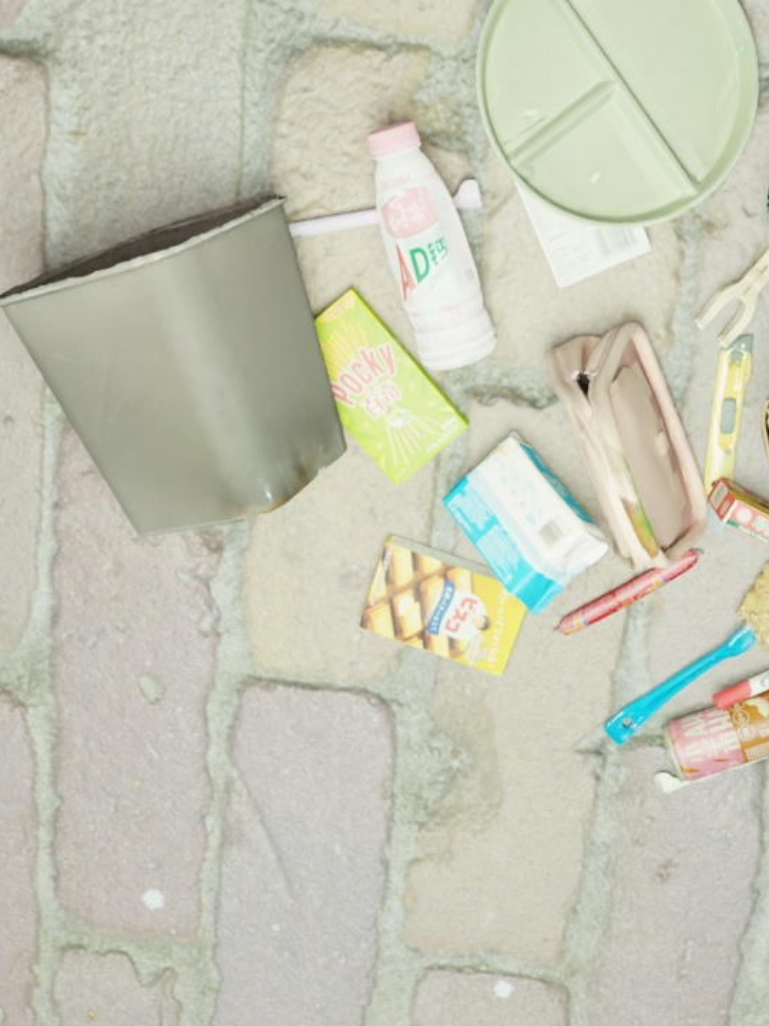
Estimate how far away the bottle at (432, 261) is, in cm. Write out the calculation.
Edges: (396, 124), (460, 368)
True span ≈ 20.7 cm
Apparent span = √((460 - 396)² + (368 - 124)²) = 252 px
Focal length ≈ 1310 px
Distance from the camera = focal length · true span / apparent span = 1310 · 20.7 / 252 = 107.6 cm
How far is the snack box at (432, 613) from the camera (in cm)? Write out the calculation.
Edges: (372, 578), (519, 631)
True span ≈ 14.1 cm
Apparent span = √((519 - 372)² + (631 - 578)²) = 156 px
Distance from the camera = focal length · true span / apparent span = 1310 · 14.1 / 156 = 118.4 cm
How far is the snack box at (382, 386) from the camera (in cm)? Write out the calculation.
Edges: (315, 317), (434, 456)
True span ≈ 16.0 cm
Apparent span = √((434 - 315)² + (456 - 317)²) = 183 px
Distance from the camera = focal length · true span / apparent span = 1310 · 16.0 / 183 = 114.5 cm
